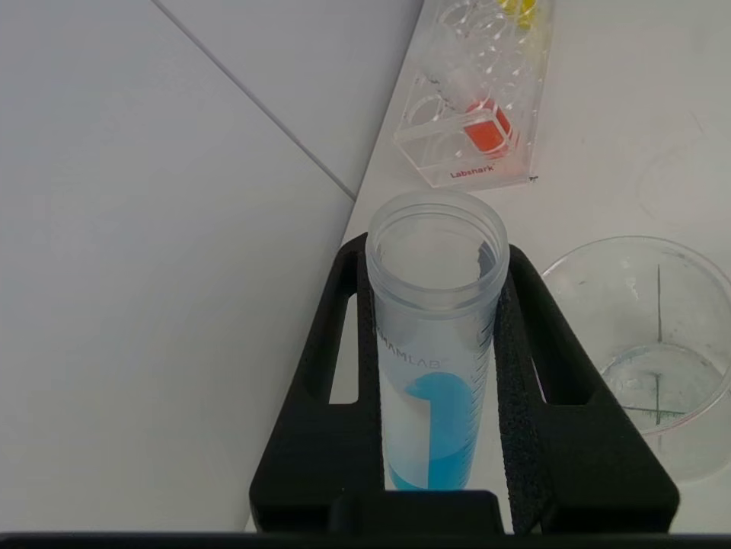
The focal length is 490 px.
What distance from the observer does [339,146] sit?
0.481m

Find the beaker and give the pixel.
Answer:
(655, 344)

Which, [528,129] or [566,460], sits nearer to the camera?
[566,460]

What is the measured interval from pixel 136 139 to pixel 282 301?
16.7 cm

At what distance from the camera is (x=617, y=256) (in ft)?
0.666

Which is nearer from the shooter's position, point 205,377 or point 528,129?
point 205,377

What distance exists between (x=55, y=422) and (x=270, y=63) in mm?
304

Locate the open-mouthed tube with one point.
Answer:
(435, 336)

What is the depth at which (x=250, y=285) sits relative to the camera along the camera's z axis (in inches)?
15.43

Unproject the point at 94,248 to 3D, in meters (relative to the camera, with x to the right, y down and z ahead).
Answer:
(-0.162, -0.016, 0.299)

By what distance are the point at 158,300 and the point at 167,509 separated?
0.138 m

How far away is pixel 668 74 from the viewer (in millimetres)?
351

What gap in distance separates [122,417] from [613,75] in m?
0.432

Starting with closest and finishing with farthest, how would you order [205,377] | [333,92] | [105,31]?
[105,31] → [205,377] → [333,92]

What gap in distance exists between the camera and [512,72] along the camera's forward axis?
414 mm

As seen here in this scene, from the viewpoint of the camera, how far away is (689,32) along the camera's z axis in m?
0.358

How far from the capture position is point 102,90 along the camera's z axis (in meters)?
0.304

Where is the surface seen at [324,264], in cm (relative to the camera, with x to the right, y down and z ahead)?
(-3.7, -1.0, 46.2)

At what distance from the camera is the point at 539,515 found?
0.067m
